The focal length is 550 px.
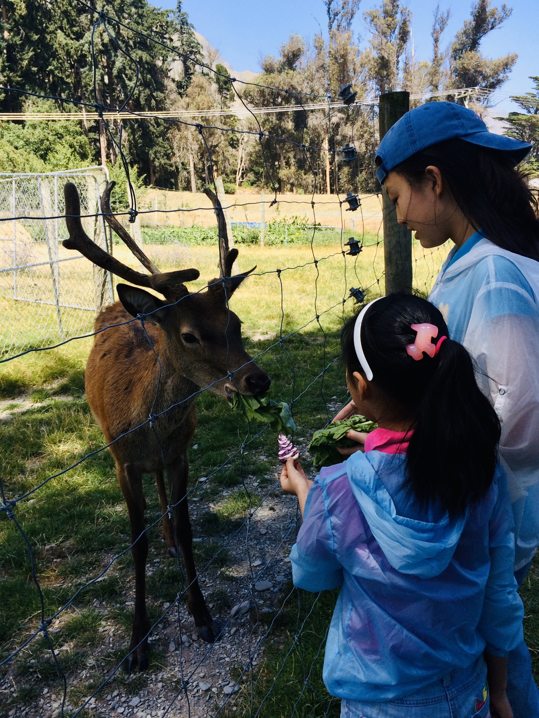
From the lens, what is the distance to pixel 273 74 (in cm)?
4097

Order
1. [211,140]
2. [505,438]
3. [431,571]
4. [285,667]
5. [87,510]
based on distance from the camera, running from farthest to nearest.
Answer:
[211,140], [87,510], [285,667], [505,438], [431,571]

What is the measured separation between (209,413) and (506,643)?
4122 mm

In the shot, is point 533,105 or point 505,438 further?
point 533,105

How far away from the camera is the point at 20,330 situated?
27.1 feet

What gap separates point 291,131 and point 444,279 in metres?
40.7

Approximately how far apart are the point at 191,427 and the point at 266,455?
61.8 inches

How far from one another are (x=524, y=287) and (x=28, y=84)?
4335 cm

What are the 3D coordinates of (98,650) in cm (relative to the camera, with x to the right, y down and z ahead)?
(-89, 152, 284)

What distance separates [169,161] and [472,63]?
2518 centimetres

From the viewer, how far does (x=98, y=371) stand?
3.53 m

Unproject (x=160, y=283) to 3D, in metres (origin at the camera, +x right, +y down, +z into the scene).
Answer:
(-0.48, -0.34, 2.42)

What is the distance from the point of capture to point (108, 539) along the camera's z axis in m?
3.67

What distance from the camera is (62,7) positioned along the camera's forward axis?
35.4 metres

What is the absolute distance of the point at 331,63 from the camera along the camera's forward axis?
41094 millimetres

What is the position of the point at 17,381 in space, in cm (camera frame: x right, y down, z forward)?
(-285, 26, 618)

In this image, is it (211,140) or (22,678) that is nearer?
(22,678)

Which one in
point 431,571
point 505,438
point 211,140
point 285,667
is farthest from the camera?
point 211,140

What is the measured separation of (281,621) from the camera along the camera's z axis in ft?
9.64

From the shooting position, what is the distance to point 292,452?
70.1 inches

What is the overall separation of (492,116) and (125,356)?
185 feet

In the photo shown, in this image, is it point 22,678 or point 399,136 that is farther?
point 22,678

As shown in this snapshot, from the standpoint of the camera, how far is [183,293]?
9.66ft
